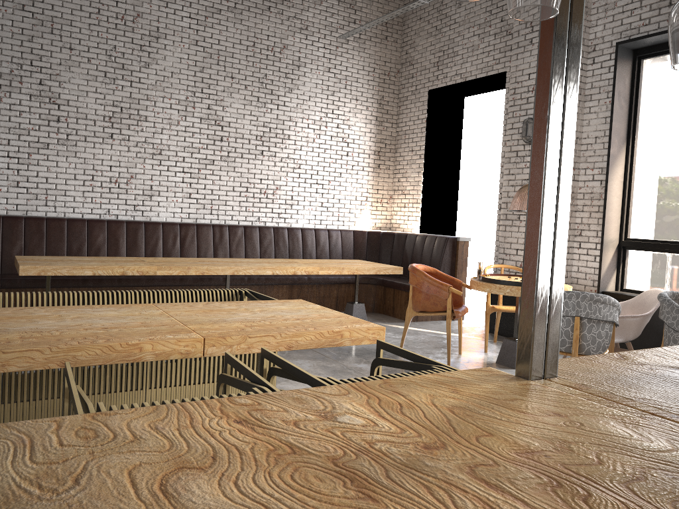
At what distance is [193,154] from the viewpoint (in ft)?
26.3

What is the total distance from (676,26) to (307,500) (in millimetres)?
1127

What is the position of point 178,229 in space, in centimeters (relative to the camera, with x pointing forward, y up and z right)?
(751, 16, -205)

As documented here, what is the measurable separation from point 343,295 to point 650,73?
4584 mm

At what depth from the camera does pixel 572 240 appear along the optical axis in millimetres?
6703

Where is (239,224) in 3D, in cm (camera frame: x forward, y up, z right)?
(831, 26, -141)

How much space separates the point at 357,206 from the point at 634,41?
15.1 ft

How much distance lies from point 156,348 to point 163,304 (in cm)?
99

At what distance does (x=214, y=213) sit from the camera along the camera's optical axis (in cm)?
822

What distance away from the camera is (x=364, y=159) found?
30.9 feet

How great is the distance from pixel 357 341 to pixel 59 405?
1.83 metres

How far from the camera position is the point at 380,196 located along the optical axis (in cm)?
964

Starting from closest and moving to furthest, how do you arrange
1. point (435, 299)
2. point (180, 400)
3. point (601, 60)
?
point (180, 400), point (435, 299), point (601, 60)

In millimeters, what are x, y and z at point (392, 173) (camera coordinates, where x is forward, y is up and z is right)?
(9746, 1136, 885)

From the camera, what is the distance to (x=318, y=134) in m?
8.98

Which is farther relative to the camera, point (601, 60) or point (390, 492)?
point (601, 60)

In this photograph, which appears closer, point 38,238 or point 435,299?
point 435,299

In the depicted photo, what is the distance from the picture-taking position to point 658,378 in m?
1.22

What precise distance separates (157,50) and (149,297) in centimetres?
462

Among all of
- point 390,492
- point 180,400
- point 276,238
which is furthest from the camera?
point 276,238

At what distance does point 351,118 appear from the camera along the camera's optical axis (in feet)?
30.4

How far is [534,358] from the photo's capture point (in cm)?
115

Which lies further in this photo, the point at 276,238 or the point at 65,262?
the point at 276,238
